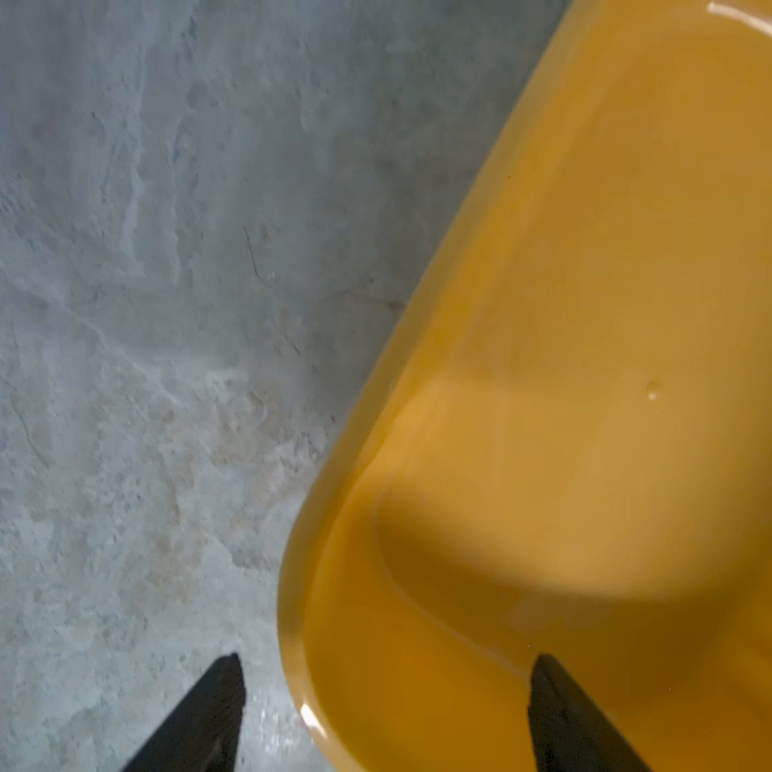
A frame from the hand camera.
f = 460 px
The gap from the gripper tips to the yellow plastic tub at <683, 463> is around 0.127 meters.
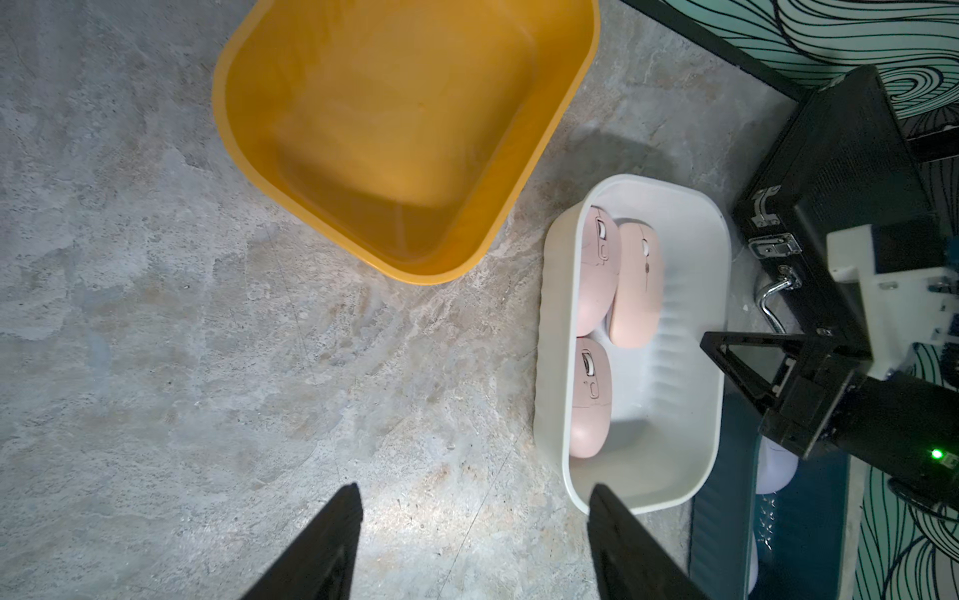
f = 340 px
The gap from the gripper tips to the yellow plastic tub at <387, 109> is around 0.256 meters.
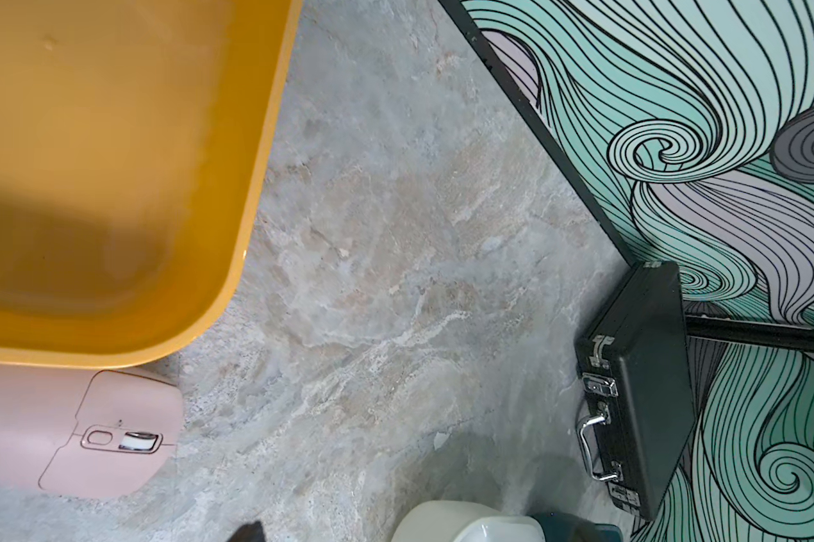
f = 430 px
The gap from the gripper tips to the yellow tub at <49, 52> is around 0.244 meters.
